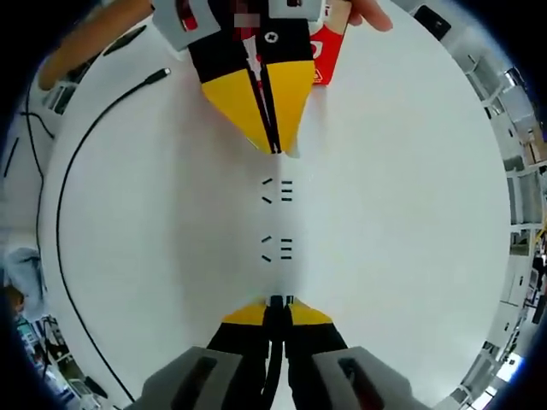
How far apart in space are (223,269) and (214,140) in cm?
10.4

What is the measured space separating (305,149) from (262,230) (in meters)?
0.071

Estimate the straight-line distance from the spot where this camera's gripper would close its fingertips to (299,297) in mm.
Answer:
11

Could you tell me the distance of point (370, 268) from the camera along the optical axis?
0.130 metres

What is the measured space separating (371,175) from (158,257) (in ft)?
0.638

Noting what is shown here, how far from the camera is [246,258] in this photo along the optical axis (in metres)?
0.130

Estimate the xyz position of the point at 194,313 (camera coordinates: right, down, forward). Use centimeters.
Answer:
(-7.0, 8.5, 12.8)

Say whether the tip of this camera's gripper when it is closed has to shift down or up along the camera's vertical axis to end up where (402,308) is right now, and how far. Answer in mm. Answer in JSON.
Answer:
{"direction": "down", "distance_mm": 37}

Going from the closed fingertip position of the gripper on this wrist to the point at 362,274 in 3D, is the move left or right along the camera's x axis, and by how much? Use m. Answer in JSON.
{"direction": "right", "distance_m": 0.060}

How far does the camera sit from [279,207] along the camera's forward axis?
0.132 meters

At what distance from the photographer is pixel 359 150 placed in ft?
0.441

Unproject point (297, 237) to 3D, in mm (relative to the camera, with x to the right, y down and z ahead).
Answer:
(16, 16, 131)

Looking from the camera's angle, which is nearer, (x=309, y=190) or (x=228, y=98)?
(x=228, y=98)

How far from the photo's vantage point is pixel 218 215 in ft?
0.432

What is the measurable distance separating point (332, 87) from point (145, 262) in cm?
24.3

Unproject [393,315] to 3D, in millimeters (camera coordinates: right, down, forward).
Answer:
(115, 98, 128)

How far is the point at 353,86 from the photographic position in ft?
0.455

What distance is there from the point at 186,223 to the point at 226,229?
0.034 m

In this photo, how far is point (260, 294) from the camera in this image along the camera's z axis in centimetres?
12.9

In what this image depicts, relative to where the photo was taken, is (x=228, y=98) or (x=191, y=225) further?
(x=191, y=225)

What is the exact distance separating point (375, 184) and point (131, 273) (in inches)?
9.48

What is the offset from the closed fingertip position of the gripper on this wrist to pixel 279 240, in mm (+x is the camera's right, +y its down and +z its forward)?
(-9, -37, 3)

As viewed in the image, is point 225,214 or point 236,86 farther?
point 225,214

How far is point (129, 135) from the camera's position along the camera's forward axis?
13.6 centimetres

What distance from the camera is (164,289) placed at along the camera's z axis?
0.128 meters
